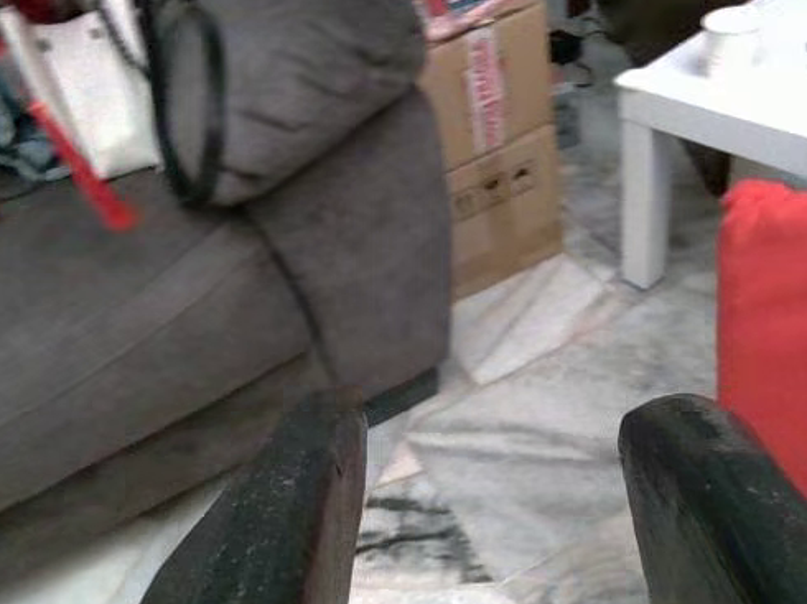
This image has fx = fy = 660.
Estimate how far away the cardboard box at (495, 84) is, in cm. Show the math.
True span: about 16.5 cm
Edge pixels: (471, 31), (519, 137)
Span in pixels = sqrt((519 - 471)^2 + (137 - 31)^2) = 116 px
Depth = focal length * true span / span in pixels = 660 * 16.5 / 116 = 93.9 cm
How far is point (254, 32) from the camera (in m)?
0.602
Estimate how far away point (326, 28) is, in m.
0.585
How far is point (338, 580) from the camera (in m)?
0.076
